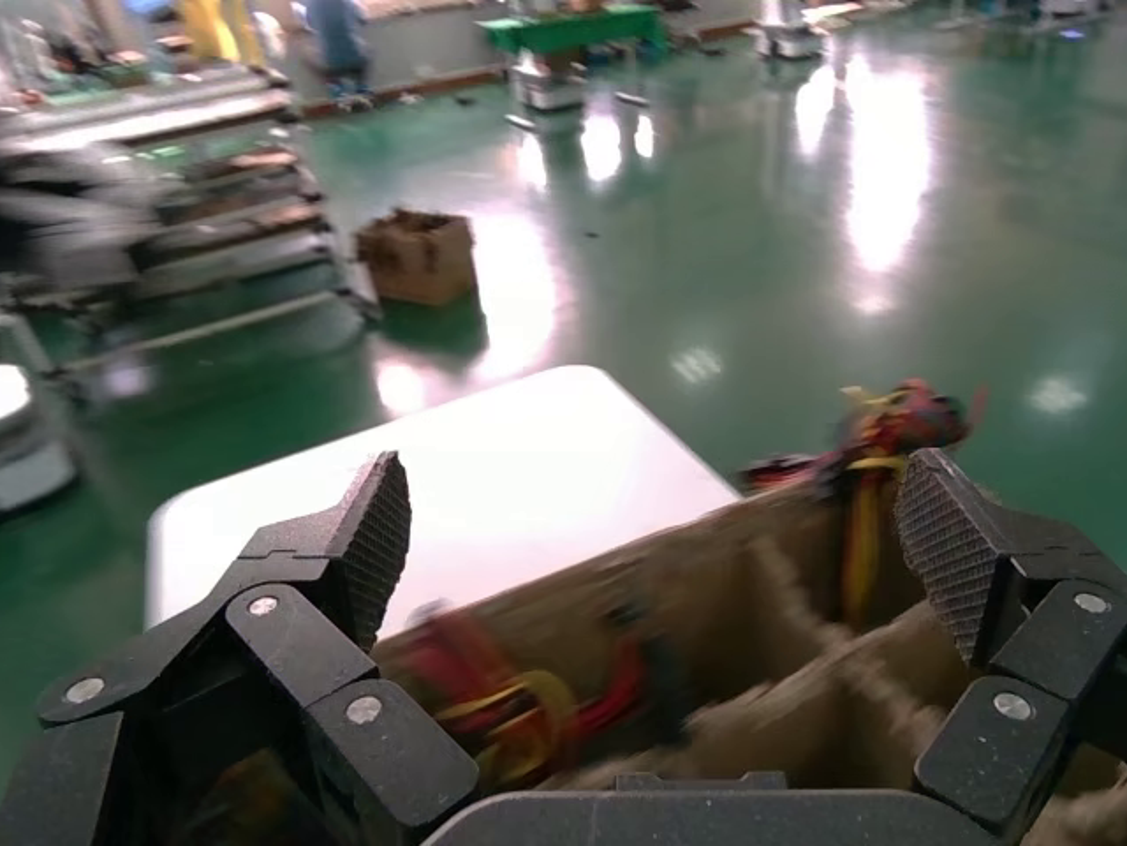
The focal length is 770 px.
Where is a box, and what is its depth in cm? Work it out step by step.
Location: (414, 245)
Edge pixels: (358, 256), (471, 256)
Size in the image = 471 - 358 = 113 px
Physical size ~ 43.1 cm
Depth = focal length * physical size / size in the image = 770 * 43.1 / 113 = 293.7 cm
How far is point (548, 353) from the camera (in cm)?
261.8
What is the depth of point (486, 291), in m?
3.09
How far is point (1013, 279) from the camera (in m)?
2.75
